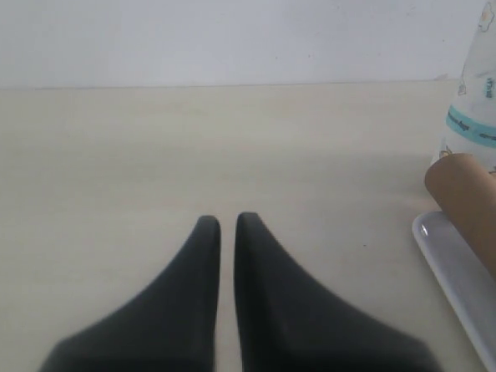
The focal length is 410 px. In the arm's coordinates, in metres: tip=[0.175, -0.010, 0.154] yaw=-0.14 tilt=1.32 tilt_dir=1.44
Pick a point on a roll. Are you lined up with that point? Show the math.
Roll: pixel (469, 201)
Spot straight below the gripper: below the image
Offset right in the image ~ 0.192 m
Offset up in the image ~ 0.172 m
Image right, in the arm's axes = (cos(yaw), sin(yaw)) = (cos(-0.14), sin(-0.14)) = (0.990, -0.140)
Image up, in the arm's axes = (-sin(yaw), cos(yaw)) = (0.140, 0.990)
Move = offset right * image right + offset up * image up = 0.192 * (0.990, -0.140) + 0.172 * (0.140, 0.990) = (0.214, 0.143) m
Goal = tip + move = (0.175, -0.010) + (0.214, 0.143) = (0.389, 0.133) m
Length of the move = sqrt(0.214**2 + 0.143**2) = 0.257 m
Lined up (within 0.02 m)? 0.257 >= 0.02, so no
